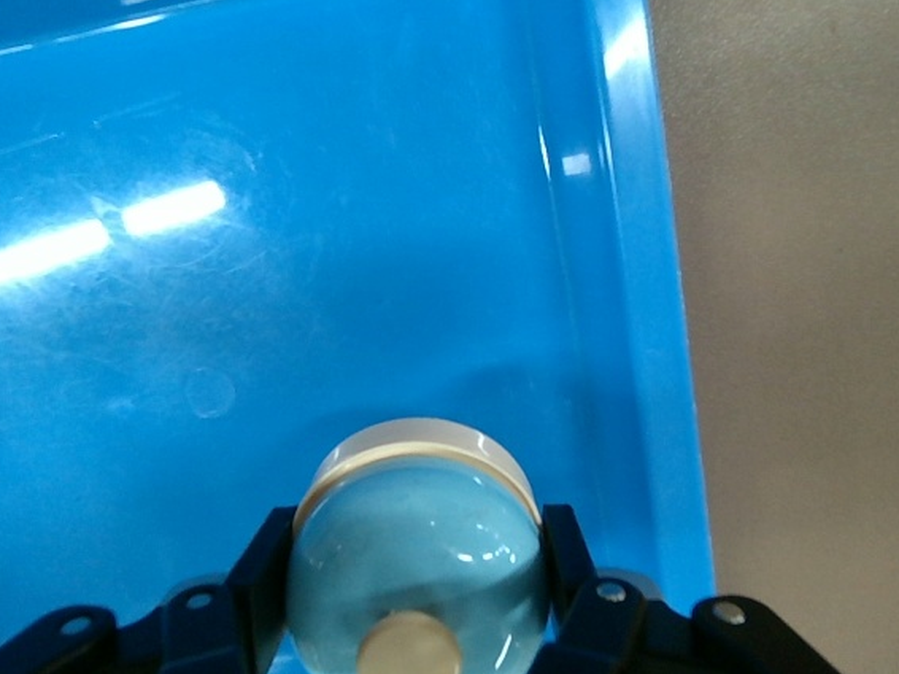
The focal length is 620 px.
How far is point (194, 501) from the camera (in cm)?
19.9
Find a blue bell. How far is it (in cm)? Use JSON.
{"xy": [418, 557], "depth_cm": 12.1}
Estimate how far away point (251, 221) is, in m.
0.179
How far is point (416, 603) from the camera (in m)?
0.118
